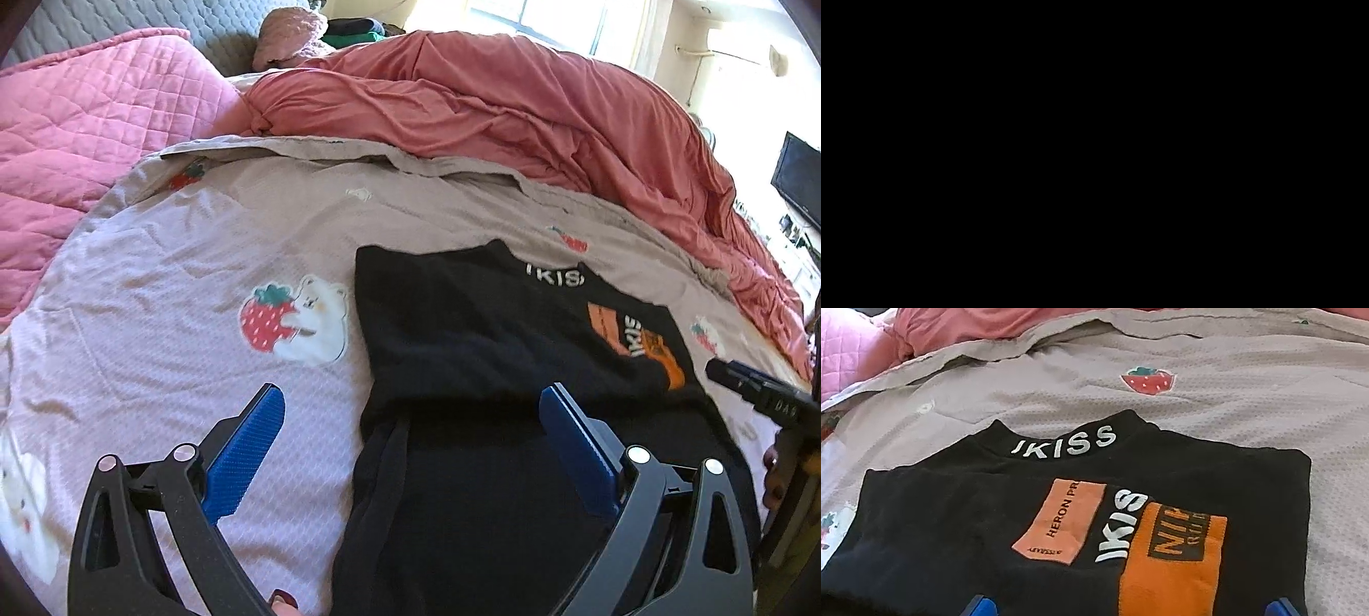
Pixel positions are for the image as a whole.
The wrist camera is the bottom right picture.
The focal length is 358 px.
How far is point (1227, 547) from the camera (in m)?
0.20
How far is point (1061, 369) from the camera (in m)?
0.40
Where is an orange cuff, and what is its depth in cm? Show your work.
Location: (1173, 577)
Opposite edges: (1124, 567), (1219, 580)
Apparent size = √((1219 - 1124)² + (580 - 567)²) = 96 px
Actual size ≈ 5.2 cm
Distance = focal length × actual size / apparent size = 358 × 5.2 / 96 = 19.4 cm
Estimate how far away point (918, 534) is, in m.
0.23
